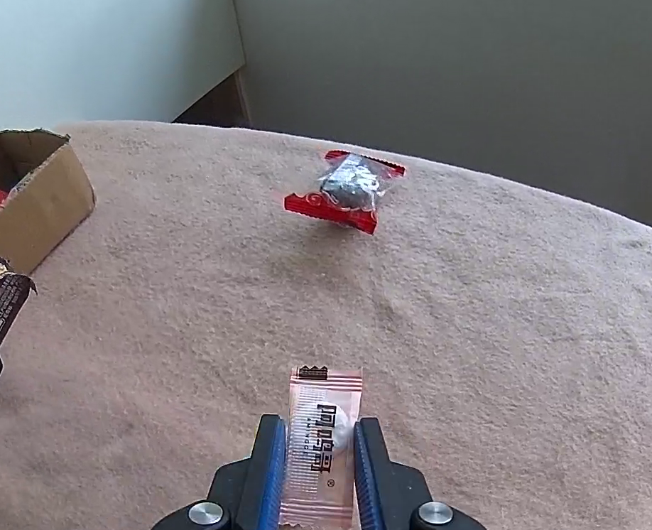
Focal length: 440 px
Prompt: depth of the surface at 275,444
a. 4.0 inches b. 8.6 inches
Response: a

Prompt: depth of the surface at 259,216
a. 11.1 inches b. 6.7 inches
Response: a

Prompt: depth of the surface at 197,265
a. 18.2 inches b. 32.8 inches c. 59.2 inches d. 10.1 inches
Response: d

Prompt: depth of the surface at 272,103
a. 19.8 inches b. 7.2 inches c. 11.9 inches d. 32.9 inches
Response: d

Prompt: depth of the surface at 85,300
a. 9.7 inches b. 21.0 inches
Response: a

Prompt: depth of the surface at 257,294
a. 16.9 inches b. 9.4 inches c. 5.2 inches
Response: b

